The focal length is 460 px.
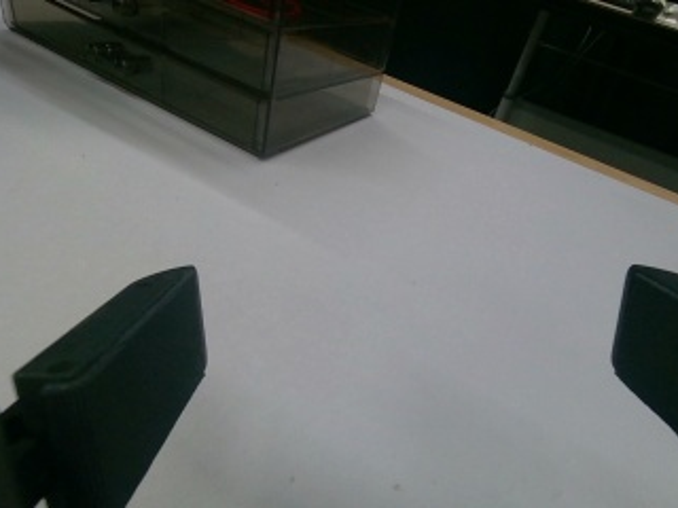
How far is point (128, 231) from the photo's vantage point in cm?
19.7

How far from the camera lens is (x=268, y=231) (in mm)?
216

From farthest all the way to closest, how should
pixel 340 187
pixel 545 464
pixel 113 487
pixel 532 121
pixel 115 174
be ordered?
pixel 532 121 > pixel 340 187 > pixel 115 174 > pixel 545 464 > pixel 113 487

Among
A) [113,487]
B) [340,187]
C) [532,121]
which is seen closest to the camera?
[113,487]

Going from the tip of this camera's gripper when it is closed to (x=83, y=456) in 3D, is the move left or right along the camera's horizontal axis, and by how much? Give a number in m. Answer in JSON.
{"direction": "left", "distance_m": 0.048}

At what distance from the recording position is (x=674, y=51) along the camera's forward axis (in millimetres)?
954

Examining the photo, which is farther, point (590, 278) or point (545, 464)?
point (590, 278)

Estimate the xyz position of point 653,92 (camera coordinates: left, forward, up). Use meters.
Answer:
(-1.015, 1.410, 0.524)

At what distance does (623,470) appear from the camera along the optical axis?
14.8cm

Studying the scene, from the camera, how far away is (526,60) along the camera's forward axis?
4.759 feet

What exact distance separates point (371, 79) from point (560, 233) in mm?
170

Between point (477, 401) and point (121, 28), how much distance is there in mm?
291

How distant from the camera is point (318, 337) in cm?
17.1

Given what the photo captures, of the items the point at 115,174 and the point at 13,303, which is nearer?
the point at 13,303

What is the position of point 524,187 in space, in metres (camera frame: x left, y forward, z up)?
(-0.131, 0.316, 0.047)

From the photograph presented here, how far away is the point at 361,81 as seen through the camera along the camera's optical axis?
0.32 m

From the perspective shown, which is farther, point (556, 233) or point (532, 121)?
point (532, 121)

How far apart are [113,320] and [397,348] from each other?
12.0 cm

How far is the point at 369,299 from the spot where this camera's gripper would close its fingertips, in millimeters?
82

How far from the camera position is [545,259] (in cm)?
24.6

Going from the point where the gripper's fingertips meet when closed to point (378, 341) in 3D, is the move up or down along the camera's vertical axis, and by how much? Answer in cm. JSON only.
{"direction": "down", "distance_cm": 2.7}

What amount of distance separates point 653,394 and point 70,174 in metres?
0.24

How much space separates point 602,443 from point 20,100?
33.1 centimetres

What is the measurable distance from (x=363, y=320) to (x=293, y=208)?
3.17 inches

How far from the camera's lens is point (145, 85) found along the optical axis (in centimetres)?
29.6

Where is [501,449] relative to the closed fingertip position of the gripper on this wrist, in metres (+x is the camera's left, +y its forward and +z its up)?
(-0.036, 0.035, -0.057)

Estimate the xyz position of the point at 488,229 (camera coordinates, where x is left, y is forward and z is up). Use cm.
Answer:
(-8.6, 26.0, 1.4)
